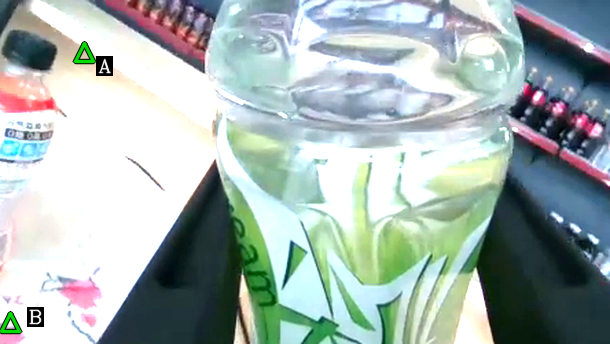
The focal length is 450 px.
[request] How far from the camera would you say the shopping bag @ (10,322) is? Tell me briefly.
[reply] Somewhere near 0.37 m.
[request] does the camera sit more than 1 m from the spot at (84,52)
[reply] No.
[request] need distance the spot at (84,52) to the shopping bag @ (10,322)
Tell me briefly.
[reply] ~0.43 m
